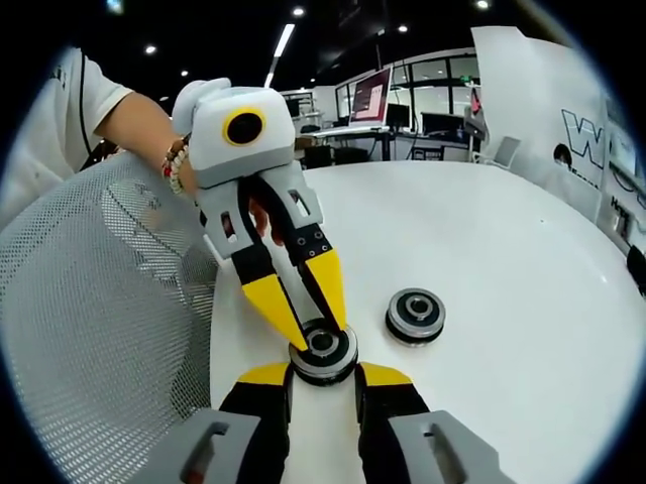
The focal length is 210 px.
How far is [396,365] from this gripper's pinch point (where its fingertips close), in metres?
0.044

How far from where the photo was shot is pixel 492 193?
39.2cm

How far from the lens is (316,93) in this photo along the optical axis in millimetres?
3683

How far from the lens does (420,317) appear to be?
127 millimetres

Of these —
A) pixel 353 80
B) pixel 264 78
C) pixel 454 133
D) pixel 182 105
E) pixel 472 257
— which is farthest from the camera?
pixel 353 80

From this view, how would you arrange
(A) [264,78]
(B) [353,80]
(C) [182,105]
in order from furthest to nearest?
(B) [353,80]
(A) [264,78]
(C) [182,105]

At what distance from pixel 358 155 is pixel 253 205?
7.111 ft

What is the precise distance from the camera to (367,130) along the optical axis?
0.572m

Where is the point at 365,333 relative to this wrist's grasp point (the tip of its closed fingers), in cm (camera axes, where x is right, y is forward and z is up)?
(2.5, 2.0, 0.6)

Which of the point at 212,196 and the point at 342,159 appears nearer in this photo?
the point at 212,196

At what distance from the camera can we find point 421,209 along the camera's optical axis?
308mm

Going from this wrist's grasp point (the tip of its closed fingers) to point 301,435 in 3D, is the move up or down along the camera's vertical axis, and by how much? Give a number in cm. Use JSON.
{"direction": "down", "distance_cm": 3.9}

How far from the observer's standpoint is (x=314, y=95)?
3703 millimetres

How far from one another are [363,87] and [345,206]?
0.689m

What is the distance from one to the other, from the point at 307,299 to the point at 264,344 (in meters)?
0.052

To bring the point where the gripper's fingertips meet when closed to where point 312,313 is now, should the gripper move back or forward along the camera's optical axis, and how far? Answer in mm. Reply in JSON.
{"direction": "forward", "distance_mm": 39}

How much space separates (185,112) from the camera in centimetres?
9.7

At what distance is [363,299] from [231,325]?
0.363 feet

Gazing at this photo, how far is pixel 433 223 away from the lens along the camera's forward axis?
26.9cm

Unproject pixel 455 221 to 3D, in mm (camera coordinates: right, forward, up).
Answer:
(195, 273, 53)

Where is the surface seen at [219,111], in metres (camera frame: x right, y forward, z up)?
(-0.059, 0.088, 0.082)

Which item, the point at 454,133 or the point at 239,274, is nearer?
the point at 239,274

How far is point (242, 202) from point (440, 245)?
0.702 ft

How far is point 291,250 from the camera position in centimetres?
13.9

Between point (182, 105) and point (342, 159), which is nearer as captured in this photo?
point (182, 105)

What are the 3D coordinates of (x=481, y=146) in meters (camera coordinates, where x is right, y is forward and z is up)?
(1.632, 1.553, 1.146)

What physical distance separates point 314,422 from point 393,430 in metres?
0.071
